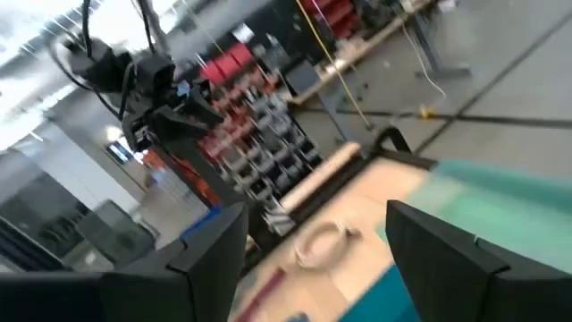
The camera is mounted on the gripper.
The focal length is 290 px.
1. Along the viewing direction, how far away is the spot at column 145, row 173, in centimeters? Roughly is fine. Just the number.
497
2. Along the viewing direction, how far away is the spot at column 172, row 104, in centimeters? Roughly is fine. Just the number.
47
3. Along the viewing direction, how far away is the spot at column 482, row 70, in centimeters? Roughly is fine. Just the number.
255
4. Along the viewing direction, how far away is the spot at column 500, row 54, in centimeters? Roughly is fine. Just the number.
257
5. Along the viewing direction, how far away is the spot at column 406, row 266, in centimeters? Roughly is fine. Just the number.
9
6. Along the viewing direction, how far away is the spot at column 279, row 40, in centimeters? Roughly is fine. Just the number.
497
